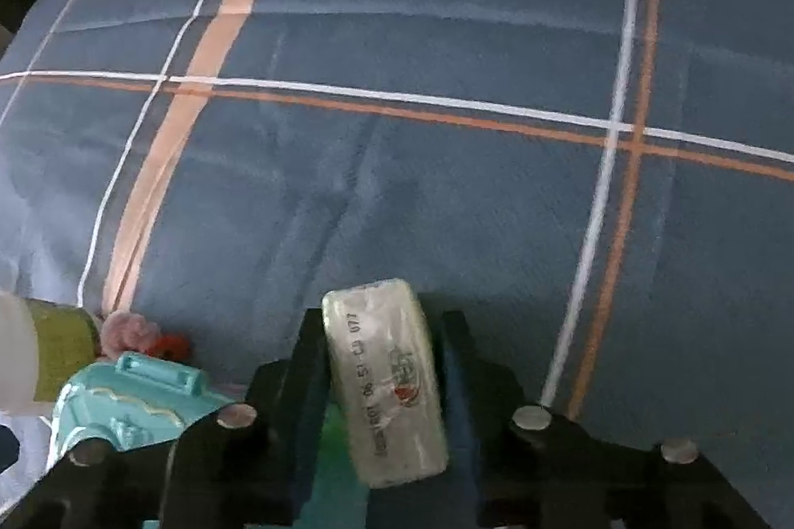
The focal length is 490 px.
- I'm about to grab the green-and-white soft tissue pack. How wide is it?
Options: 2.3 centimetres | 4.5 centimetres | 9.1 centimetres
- 2.3 centimetres
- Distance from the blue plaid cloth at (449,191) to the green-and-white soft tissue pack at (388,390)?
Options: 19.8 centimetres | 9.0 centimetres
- 9.0 centimetres
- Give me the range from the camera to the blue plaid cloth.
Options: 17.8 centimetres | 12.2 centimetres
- 17.8 centimetres
